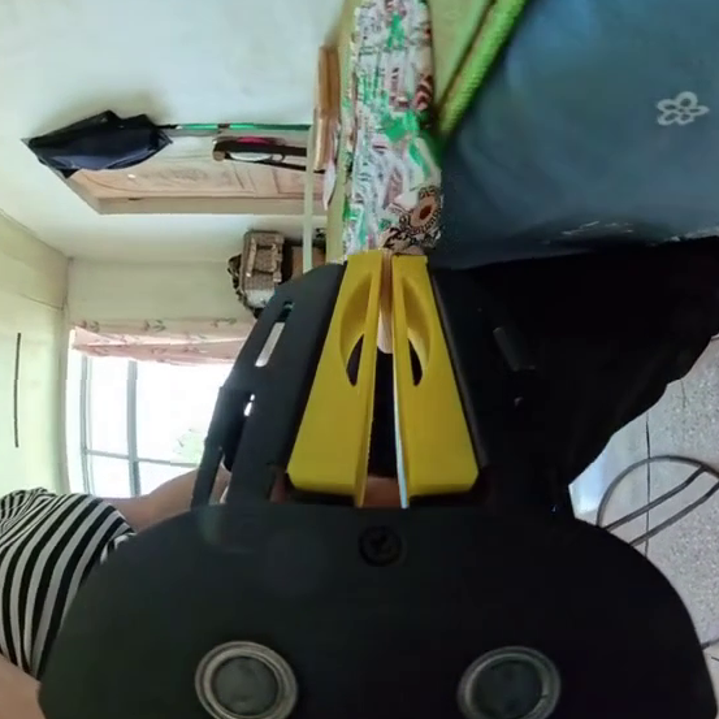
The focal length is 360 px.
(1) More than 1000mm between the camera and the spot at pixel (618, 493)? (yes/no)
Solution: No
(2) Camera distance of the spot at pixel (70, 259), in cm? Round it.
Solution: 288
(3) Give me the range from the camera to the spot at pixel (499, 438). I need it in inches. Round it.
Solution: 3
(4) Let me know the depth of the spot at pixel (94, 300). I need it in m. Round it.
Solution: 2.97
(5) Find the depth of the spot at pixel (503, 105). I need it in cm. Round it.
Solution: 13
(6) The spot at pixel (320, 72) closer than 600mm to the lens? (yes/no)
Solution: No
